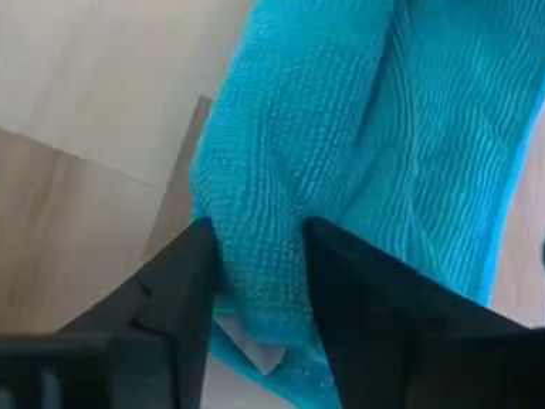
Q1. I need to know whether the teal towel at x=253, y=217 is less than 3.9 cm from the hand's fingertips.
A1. Yes

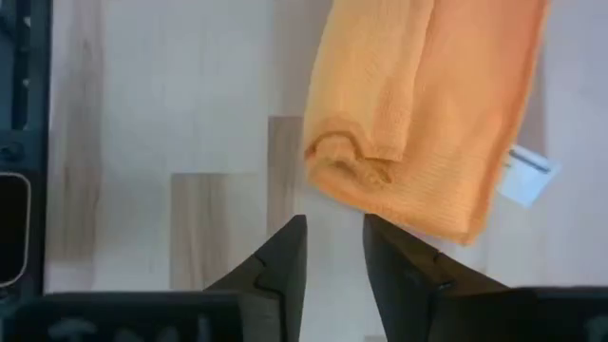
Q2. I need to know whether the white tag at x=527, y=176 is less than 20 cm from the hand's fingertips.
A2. Yes

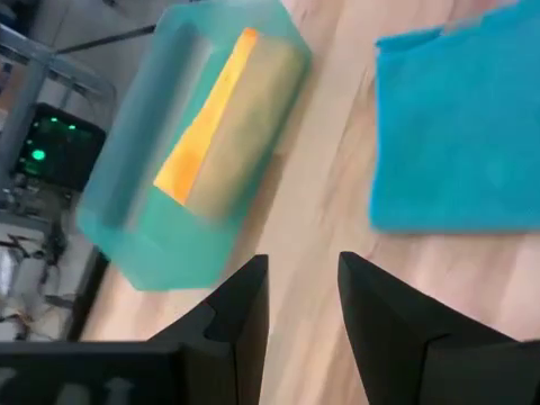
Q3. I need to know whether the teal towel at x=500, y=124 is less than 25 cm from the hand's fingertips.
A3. Yes

